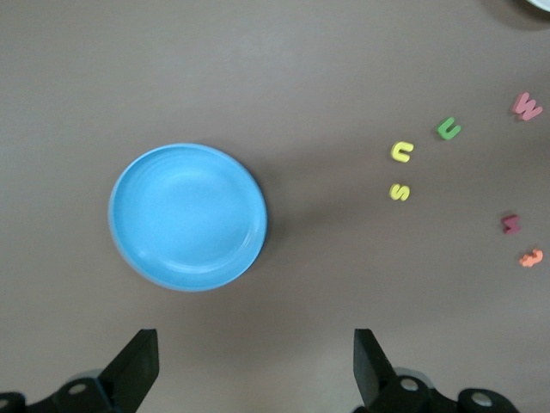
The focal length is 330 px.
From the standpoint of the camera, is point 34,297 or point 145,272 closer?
point 145,272

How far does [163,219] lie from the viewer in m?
0.442

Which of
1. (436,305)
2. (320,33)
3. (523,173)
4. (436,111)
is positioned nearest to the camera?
(320,33)

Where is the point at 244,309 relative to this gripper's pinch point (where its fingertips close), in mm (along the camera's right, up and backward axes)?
(-39, -85, -330)

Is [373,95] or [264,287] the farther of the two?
[264,287]

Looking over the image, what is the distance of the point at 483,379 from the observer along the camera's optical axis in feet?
1.813

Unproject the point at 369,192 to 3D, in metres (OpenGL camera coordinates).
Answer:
(0.123, 0.024, -0.449)

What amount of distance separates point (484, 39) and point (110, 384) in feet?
1.632

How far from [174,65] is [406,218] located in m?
0.358

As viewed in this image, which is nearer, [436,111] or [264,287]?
[436,111]

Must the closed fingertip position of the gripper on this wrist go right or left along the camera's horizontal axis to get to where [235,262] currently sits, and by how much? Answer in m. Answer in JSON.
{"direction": "left", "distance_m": 0.046}

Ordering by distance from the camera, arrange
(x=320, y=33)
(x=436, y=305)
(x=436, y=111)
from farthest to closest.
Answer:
(x=436, y=305) → (x=436, y=111) → (x=320, y=33)

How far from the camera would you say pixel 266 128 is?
41.9 centimetres

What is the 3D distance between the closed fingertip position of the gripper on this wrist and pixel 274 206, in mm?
293

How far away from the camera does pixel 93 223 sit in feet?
1.462

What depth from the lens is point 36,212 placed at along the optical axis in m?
0.438

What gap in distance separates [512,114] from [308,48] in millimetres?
278

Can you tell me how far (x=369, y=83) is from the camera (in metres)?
0.408

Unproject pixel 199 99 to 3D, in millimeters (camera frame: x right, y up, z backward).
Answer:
(-95, 135, -405)

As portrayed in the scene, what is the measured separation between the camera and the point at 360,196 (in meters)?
0.451

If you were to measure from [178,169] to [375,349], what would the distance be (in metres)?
0.354

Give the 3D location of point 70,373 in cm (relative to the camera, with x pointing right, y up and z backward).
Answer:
(-32.3, -25.5, -51.5)

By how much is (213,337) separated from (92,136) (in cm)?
32.9

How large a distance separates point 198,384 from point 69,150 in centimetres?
39.7

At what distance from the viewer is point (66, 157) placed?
0.419m

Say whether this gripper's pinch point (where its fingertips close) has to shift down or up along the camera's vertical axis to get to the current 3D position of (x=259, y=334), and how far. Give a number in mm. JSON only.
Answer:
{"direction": "down", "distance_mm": 127}

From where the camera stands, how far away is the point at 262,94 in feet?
1.335
